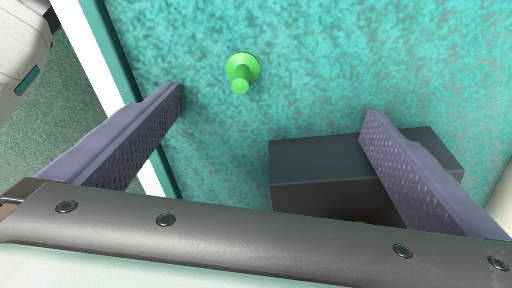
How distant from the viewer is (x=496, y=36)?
18.0cm

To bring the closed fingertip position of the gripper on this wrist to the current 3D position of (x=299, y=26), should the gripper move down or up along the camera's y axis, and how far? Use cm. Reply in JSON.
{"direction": "up", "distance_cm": 4.9}

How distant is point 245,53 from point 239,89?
0.094 ft

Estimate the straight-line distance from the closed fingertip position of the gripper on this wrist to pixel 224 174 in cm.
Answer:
7.7

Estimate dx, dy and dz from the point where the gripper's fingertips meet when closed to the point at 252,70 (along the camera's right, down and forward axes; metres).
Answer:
(-0.013, -0.025, -0.015)

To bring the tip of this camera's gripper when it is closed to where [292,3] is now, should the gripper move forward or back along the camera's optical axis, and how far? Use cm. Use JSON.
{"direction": "back", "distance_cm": 3.5}

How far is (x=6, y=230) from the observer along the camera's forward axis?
0.06m

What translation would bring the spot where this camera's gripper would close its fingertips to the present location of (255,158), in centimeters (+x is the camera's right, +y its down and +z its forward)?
(-1.1, 3.4, 3.6)

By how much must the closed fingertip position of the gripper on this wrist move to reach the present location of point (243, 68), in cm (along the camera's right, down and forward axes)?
(-1.9, -2.4, -2.4)

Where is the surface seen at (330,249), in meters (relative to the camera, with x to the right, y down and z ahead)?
(0.018, 0.025, 0.071)

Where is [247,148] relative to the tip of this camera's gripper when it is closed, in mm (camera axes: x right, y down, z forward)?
(-18, 26, 30)

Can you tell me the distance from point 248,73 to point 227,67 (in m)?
0.02

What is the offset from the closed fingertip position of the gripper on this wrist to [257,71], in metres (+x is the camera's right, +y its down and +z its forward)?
(-0.010, -0.025, -0.013)

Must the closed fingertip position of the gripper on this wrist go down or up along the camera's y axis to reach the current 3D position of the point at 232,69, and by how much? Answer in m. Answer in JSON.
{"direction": "up", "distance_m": 0.026}

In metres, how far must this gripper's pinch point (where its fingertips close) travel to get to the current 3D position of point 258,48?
0.04

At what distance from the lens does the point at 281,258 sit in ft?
0.22

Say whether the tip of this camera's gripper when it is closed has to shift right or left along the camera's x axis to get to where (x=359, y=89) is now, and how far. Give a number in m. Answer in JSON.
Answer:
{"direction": "right", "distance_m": 0.060}

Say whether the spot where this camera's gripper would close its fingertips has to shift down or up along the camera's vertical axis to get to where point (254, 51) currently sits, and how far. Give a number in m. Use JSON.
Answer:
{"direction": "up", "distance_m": 0.037}

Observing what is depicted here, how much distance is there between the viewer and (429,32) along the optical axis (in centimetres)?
17.9
